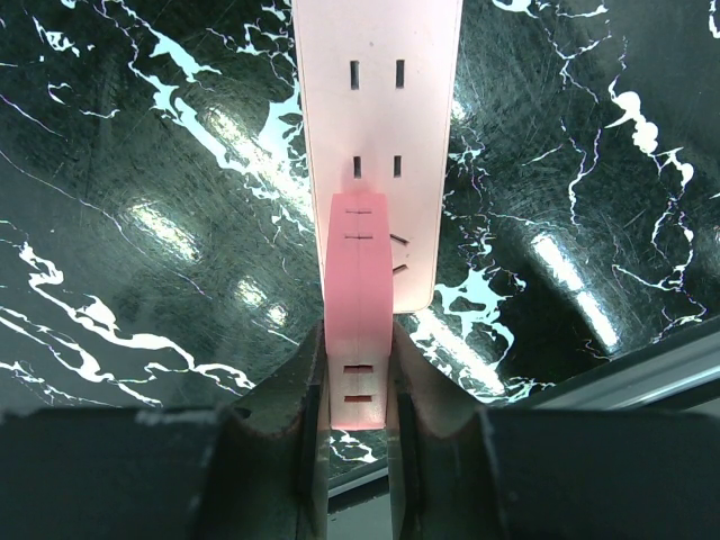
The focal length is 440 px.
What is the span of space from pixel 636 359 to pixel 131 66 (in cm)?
27.5

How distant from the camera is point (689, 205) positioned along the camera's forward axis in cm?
18.1

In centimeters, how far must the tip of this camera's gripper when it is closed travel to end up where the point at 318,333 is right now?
2.2

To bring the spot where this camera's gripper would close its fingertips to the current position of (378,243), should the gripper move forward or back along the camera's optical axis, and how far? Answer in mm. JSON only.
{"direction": "back", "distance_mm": 28}

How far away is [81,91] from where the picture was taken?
0.493 feet

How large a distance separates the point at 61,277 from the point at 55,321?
0.106 feet

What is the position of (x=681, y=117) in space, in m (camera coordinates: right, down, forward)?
(0.115, -0.057, 0.158)

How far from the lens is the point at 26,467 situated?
32mm

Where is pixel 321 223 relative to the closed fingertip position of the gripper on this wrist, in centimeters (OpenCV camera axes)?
(-1.3, -3.7, 0.3)

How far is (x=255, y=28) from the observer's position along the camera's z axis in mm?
139

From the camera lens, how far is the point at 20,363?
24.0 cm

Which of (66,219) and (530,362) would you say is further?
(530,362)

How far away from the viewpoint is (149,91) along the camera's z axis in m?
0.151

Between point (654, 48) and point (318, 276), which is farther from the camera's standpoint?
point (318, 276)

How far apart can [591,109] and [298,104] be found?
0.104 metres

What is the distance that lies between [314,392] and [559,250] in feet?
0.487

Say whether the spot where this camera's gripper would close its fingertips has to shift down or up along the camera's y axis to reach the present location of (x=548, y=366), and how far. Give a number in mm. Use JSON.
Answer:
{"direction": "down", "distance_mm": 32}

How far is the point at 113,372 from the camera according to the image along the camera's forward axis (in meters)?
0.246

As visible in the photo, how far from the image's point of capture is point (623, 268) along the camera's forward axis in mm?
202

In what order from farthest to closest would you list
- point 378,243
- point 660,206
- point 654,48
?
point 660,206
point 654,48
point 378,243

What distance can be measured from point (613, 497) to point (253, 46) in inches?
6.02

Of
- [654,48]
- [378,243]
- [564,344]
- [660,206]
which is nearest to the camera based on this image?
[378,243]

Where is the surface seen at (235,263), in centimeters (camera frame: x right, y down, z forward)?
(-5.8, -0.5, 19.8)

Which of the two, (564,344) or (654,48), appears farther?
(564,344)

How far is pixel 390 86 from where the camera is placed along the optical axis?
12.2cm

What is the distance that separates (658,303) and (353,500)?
26.4 centimetres

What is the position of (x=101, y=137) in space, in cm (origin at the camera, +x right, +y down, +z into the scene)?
(-9.7, -5.0, 16.0)
